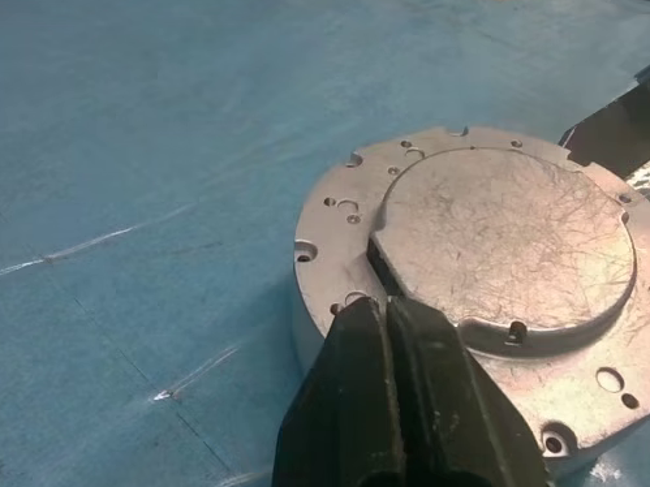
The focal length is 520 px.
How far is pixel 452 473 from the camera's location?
0.057 meters

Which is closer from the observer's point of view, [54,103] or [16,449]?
[16,449]

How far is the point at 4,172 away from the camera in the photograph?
6.98 inches

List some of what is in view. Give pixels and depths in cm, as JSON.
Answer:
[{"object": "pale-grey round metal lid", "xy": [507, 258], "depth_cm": 11.5}]

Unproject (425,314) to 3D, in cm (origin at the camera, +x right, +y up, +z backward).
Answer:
(1.8, -1.3, -9.1)

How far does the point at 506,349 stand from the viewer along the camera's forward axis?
104 mm

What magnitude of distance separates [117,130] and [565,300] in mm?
171

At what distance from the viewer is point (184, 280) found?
0.491 ft

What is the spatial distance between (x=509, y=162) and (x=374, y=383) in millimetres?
93

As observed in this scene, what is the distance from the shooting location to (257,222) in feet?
0.559

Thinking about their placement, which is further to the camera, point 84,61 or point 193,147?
point 84,61

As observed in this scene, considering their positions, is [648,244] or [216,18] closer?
[648,244]

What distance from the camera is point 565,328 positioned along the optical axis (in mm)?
104

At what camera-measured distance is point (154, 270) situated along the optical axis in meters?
0.152

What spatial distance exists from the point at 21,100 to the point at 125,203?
0.081 meters

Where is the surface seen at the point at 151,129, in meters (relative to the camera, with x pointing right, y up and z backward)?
(-0.068, 0.045, -0.203)

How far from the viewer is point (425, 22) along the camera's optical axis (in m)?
0.298

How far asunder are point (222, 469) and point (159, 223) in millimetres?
85
